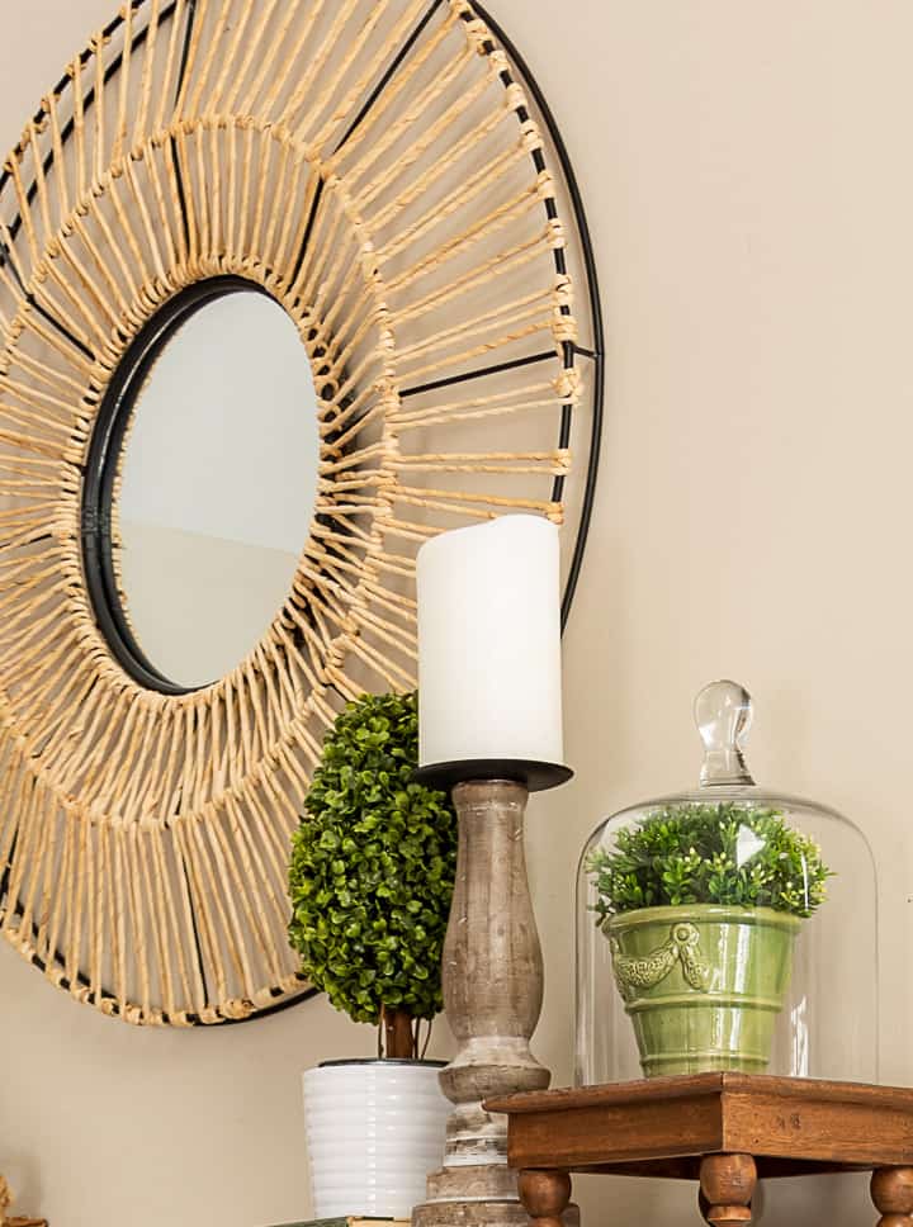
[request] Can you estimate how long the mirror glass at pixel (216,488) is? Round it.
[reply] 1 foot.
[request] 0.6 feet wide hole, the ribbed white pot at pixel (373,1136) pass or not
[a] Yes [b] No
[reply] [a]
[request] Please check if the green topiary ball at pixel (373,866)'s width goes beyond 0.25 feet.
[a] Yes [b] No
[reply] [a]
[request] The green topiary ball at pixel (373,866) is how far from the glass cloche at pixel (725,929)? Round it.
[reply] 1 foot.
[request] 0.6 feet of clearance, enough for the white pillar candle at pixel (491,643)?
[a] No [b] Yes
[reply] [b]
